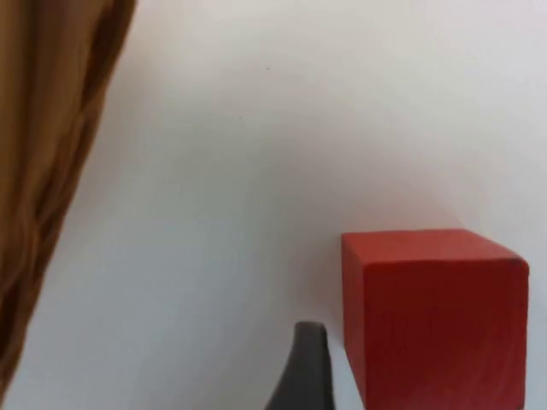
distance camera to the cube near [436, 317] = 0.150 meters
point [541, 282] depth value = 0.199 meters
point [481, 149] depth value = 0.193 meters
point [496, 129] camera range = 0.192 meters
depth of point [233, 190] = 0.198 meters
point [355, 42] z distance from camera = 0.189 meters
point [355, 42] → the cube near [436, 317] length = 0.102 meters
